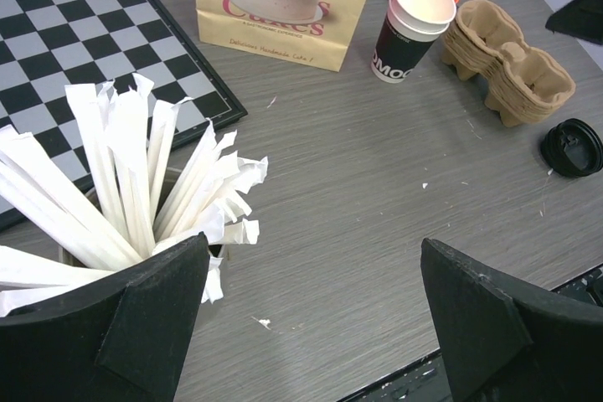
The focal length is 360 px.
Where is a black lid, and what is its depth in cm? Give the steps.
Position in the image: (569, 146)
Opposite edges: (557, 126), (589, 174)
Size in pixels = sqrt((589 - 557)^2 + (174 - 126)^2) = 58 px
Actual size: about 8.7 cm
Depth = focal length * actual size / size in pixels = 360 * 8.7 / 58 = 54.0 cm
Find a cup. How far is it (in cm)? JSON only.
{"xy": [417, 20], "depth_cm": 45.3}
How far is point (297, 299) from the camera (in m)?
0.400
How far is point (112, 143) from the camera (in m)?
0.203
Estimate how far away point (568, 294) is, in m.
0.480
